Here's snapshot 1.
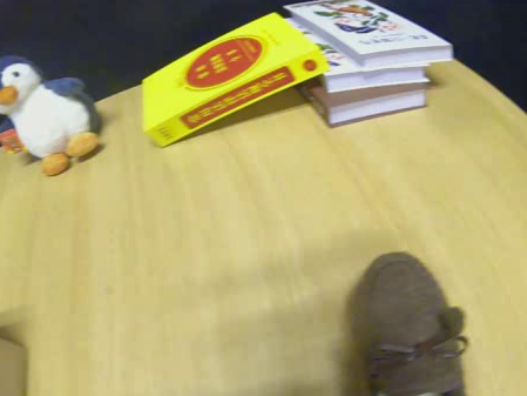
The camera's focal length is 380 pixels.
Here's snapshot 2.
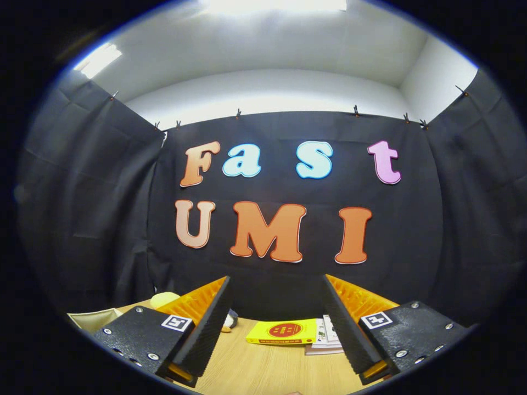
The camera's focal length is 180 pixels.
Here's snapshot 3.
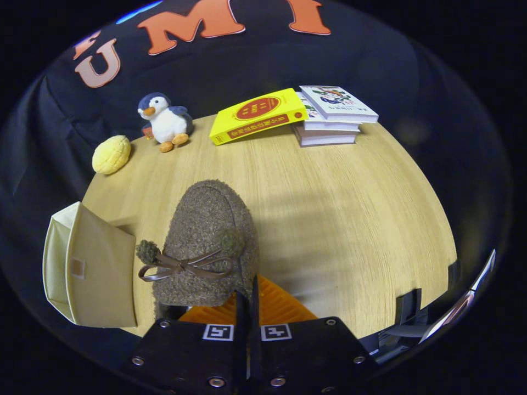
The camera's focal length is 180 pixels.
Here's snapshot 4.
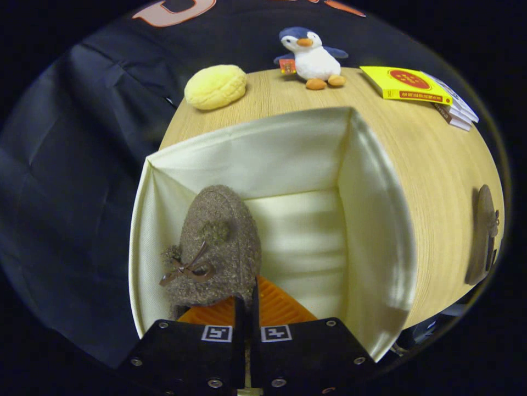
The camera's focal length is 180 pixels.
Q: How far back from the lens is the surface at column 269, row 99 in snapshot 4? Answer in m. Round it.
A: about 0.39 m
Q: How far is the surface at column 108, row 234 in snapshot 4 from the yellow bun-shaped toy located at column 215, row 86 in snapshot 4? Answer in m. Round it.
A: about 0.69 m
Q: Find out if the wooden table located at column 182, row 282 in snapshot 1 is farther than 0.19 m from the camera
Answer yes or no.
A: yes
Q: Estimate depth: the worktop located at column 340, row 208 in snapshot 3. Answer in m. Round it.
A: about 0.33 m
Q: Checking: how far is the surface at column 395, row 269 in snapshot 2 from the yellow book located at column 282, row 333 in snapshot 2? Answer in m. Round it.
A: about 0.64 m
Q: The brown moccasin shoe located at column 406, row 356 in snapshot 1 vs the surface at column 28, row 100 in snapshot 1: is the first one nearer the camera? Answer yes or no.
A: yes
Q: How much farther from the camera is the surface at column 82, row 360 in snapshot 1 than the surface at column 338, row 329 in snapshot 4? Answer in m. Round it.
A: 0.26 m
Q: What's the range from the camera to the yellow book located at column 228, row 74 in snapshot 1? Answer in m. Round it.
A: about 0.50 m
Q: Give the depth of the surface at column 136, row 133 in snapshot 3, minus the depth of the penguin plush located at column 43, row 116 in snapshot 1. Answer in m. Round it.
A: 0.23 m
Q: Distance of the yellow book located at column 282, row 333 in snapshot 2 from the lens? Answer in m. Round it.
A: about 0.49 m
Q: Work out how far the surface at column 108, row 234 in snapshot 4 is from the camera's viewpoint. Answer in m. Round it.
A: about 0.49 m
